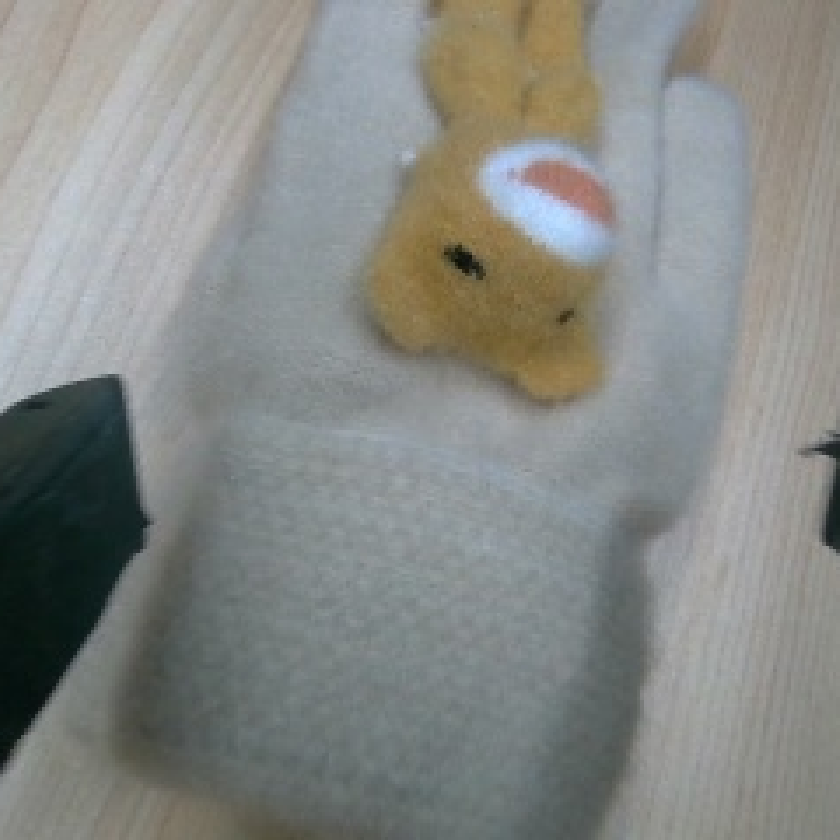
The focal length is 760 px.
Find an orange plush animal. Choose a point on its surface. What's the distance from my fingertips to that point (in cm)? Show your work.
Where the fingertips would meet: at (498, 433), depth ≈ 11.2 cm
Orange plush animal: at (505, 264), depth ≈ 10.4 cm
Ahead = object depth - fingertip depth = 10.4 - 11.2 = -0.8 cm
Right of the fingertips ≈ 0.0 cm
Down from the fingertips ≈ -2.3 cm
Distance = √(ahead² + right² + down²) = √((-0.8)² + 0.0² + (-2.3)²) = 2.4 cm
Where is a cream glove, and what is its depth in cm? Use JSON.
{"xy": [442, 526], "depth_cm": 10.4}
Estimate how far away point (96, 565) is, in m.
0.079
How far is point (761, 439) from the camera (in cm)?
16.2
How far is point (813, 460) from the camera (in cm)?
16.2
